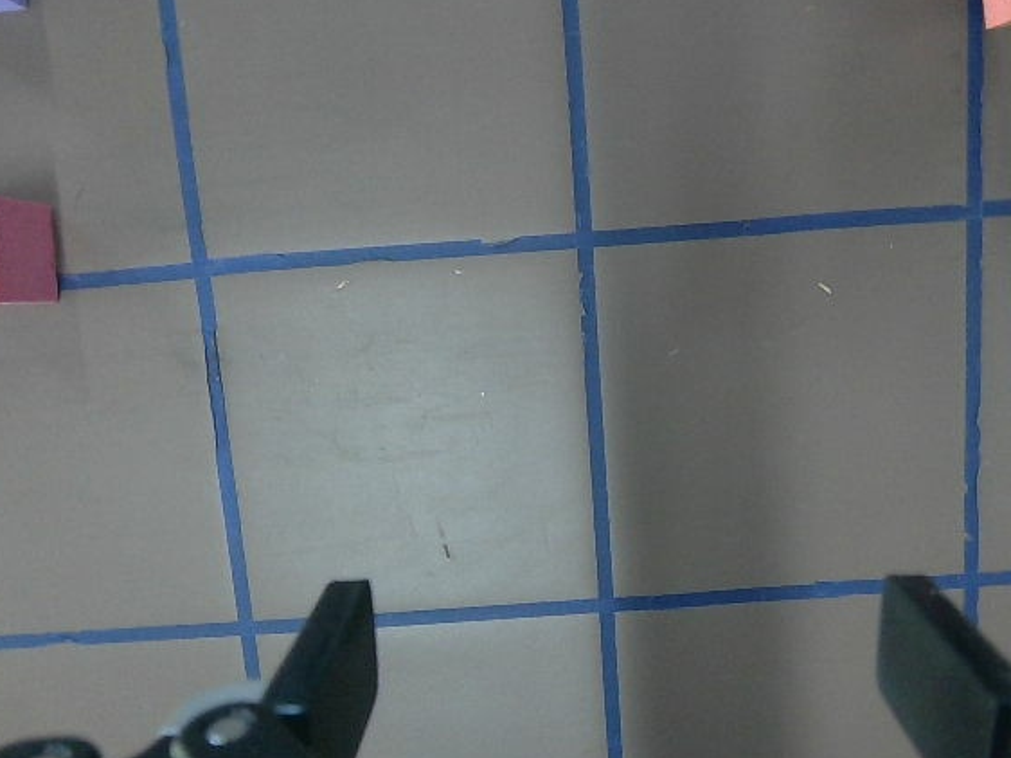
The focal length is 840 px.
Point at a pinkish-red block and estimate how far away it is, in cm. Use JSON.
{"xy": [13, 229], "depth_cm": 48.8}
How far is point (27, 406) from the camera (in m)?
0.541
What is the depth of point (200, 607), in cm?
56.0
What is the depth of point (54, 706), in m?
0.572
